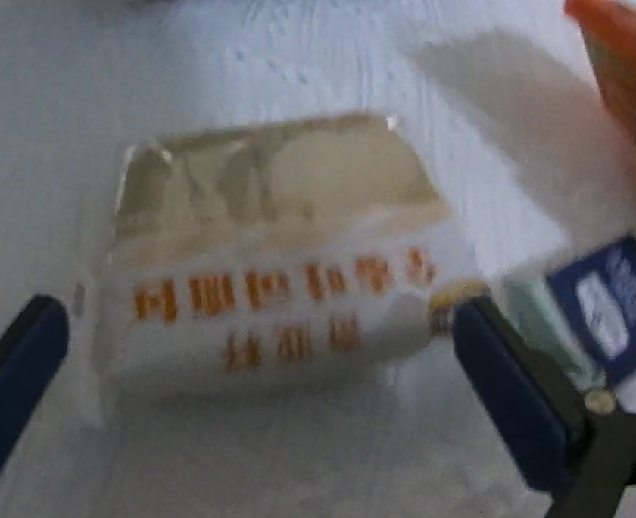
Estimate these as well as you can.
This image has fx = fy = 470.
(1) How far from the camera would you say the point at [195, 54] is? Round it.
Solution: 20 cm.
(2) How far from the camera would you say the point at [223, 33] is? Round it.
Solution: 21 cm.
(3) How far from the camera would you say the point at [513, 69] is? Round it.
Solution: 23 cm.
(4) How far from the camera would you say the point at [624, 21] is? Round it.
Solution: 15 cm.
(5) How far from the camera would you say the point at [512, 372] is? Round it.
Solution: 9 cm.
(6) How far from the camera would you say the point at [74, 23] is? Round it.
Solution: 20 cm.
